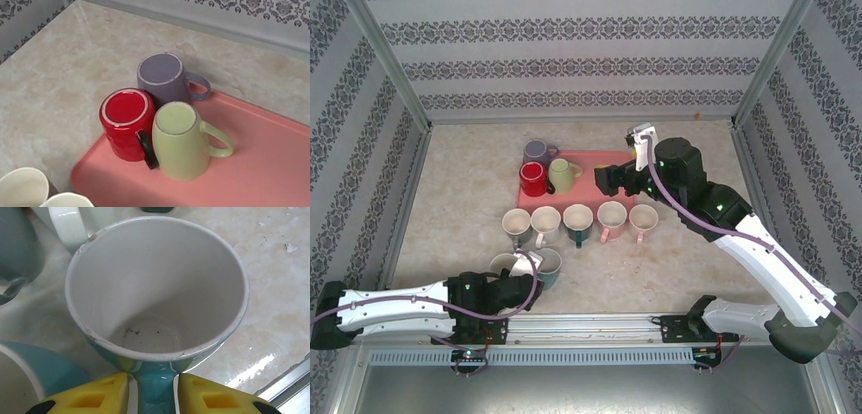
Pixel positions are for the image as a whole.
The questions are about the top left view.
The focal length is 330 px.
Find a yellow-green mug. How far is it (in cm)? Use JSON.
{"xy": [180, 138], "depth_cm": 42.5}
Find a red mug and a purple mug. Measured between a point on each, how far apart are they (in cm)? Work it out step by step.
Red mug: pixel (129, 121), depth ≈ 46.9 cm
Purple mug: pixel (168, 77), depth ≈ 51.0 cm
Gap across the image ≈ 8.7 cm
Depth gap = 51.0 - 46.9 = 4.1 cm
Straight-line distance = √(gap across the image² + depth gap²) = √(8.7² + 4.1²) = 9.6 cm
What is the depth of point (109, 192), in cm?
49.7
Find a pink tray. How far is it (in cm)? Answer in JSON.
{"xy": [281, 176], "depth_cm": 47.0}
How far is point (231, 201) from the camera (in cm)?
45.8
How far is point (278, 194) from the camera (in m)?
0.454
